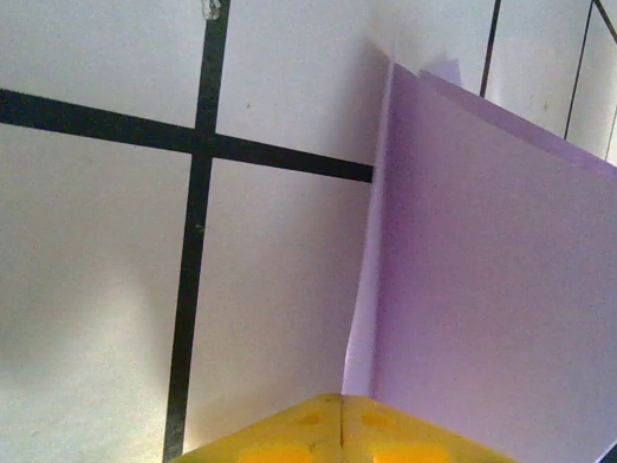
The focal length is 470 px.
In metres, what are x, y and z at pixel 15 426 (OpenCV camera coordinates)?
(-0.039, 0.026, 0.063)

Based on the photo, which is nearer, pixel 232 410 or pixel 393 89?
pixel 232 410

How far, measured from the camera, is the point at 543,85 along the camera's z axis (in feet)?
0.61

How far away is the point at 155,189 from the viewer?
0.238 ft

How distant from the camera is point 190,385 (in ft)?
0.27

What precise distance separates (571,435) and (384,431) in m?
0.05

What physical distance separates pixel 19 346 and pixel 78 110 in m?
0.03

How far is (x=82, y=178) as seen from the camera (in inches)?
2.54

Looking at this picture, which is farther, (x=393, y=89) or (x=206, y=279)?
(x=393, y=89)

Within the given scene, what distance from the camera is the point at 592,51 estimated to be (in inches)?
8.99

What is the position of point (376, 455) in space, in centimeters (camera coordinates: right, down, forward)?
(1.0, 3.4, 6.9)

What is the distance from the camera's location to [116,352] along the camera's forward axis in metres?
0.07

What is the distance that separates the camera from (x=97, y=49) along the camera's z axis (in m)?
0.06

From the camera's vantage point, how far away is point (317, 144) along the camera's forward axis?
3.80 inches

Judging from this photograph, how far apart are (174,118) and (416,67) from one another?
0.07 metres

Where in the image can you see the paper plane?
(520, 282)

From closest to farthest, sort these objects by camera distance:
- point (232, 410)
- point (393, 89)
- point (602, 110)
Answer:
point (232, 410) → point (393, 89) → point (602, 110)

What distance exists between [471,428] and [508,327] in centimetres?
2.7
